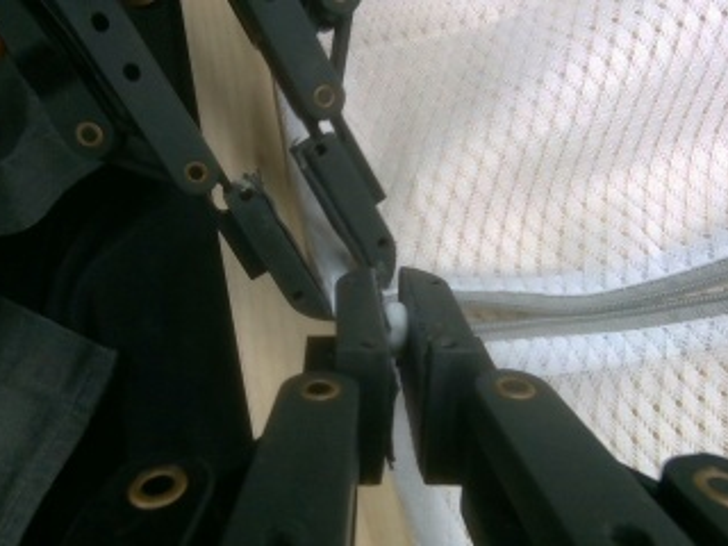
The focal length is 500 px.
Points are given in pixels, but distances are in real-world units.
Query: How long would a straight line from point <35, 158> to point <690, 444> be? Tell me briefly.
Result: roughly 245 mm
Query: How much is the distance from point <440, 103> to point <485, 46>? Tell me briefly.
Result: About 27 mm, straight-line.
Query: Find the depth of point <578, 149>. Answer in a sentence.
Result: That's 162 mm.
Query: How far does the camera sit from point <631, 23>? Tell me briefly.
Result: Maybe 171 mm.
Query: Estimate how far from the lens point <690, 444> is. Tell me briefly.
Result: Close to 139 mm.
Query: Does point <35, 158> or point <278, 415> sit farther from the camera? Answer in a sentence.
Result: That's point <35, 158>.
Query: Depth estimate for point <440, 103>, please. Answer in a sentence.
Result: It's roughly 168 mm from the lens.
